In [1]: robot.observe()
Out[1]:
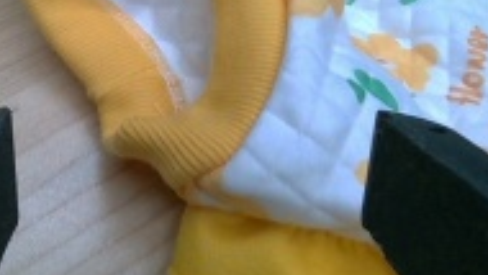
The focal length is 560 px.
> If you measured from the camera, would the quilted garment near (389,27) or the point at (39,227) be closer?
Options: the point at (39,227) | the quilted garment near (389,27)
the point at (39,227)
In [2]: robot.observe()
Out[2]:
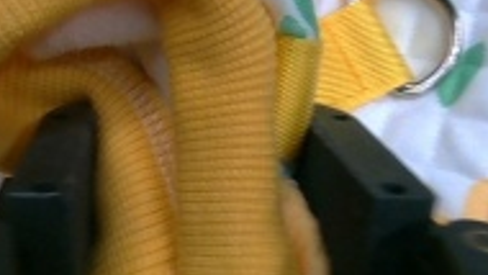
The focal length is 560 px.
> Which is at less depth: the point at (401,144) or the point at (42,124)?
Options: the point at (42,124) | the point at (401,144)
the point at (42,124)
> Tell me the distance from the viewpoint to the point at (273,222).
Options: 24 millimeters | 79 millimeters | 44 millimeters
79 millimeters
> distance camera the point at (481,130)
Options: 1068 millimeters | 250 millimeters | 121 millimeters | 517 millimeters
121 millimeters
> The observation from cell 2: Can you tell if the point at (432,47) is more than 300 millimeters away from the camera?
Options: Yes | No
No
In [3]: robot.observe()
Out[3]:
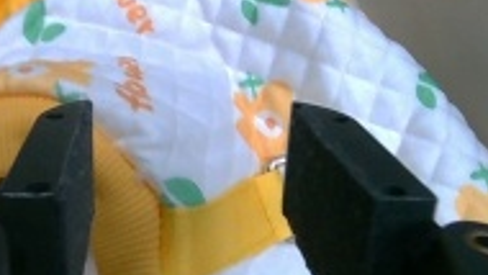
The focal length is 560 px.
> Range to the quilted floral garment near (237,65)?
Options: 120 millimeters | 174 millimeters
174 millimeters
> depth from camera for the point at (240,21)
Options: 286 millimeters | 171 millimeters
171 millimeters
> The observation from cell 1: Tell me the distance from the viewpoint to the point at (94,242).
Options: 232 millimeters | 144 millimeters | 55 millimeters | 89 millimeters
144 millimeters
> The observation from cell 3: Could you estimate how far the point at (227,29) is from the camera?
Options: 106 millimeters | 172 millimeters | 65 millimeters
172 millimeters
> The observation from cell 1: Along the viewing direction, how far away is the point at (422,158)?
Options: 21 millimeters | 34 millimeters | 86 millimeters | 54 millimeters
86 millimeters
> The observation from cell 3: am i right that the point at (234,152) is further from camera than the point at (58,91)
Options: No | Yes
Yes
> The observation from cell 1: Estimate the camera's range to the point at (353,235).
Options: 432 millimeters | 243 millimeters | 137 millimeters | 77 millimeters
137 millimeters
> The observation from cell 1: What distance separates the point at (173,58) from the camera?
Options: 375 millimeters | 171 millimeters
171 millimeters
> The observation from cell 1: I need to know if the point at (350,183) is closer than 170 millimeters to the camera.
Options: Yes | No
Yes
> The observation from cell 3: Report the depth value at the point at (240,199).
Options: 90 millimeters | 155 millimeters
155 millimeters
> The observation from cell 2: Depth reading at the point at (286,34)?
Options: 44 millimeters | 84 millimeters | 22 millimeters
84 millimeters
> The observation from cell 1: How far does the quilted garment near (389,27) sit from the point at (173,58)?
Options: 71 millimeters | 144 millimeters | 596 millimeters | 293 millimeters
71 millimeters
